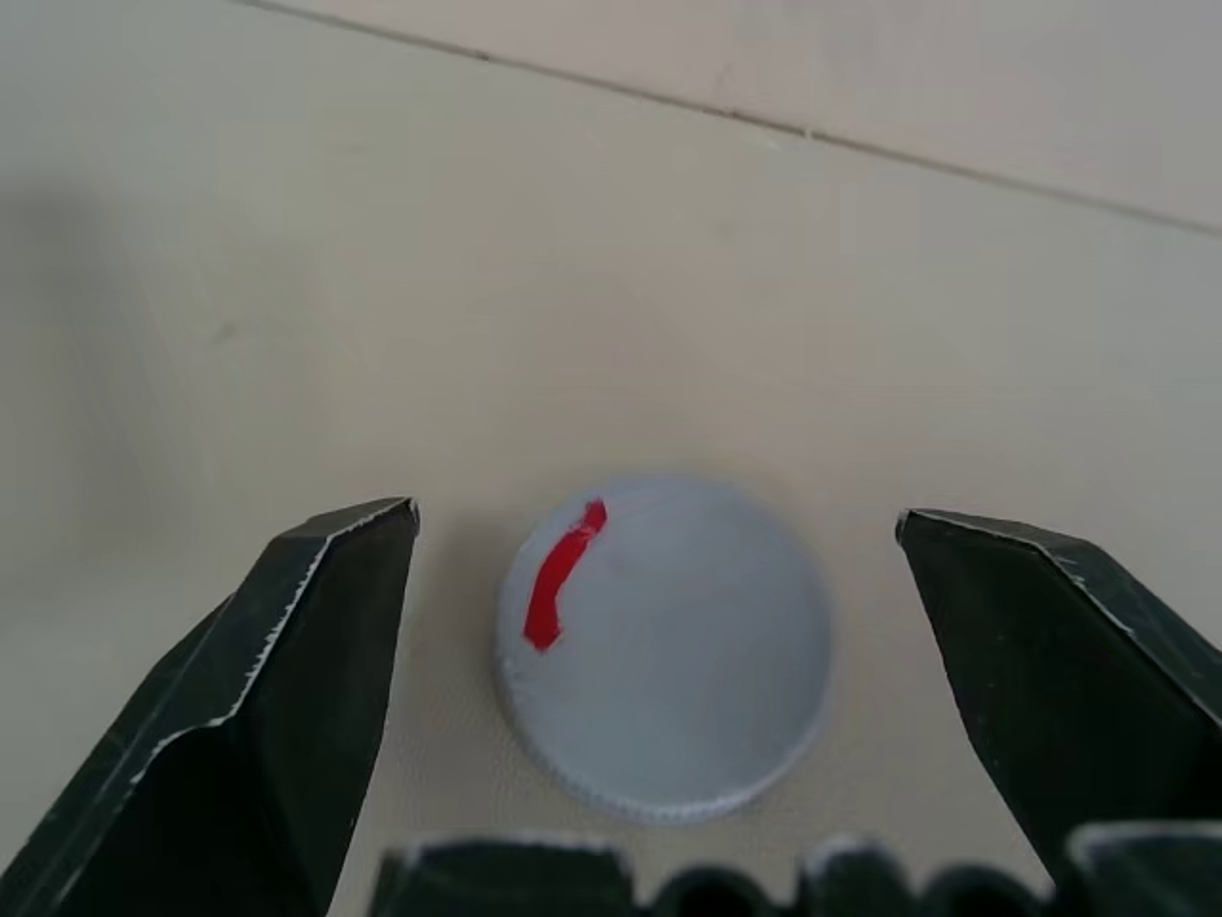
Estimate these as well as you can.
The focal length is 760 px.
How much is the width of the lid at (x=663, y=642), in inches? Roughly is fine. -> Around 2 inches across.
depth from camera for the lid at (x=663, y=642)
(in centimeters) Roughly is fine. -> Around 10 centimeters.
